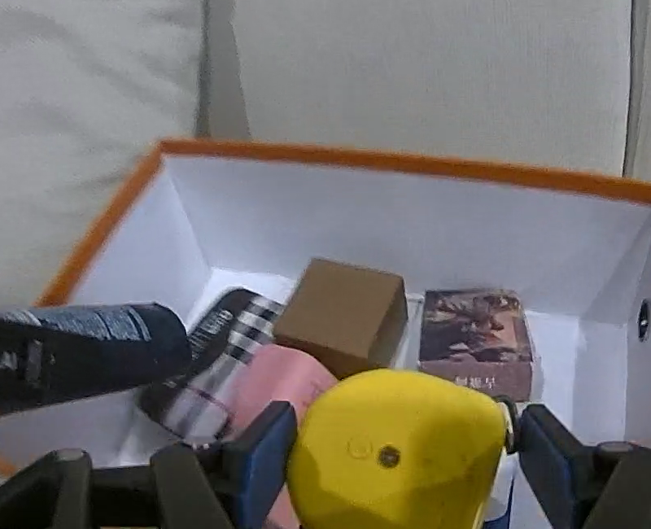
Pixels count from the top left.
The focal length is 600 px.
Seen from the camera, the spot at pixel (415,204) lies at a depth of 0.32 m.
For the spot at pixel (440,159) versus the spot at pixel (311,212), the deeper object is the spot at pixel (311,212).
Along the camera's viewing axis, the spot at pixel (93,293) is 0.32 m out.
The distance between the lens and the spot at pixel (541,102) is 0.42 m.
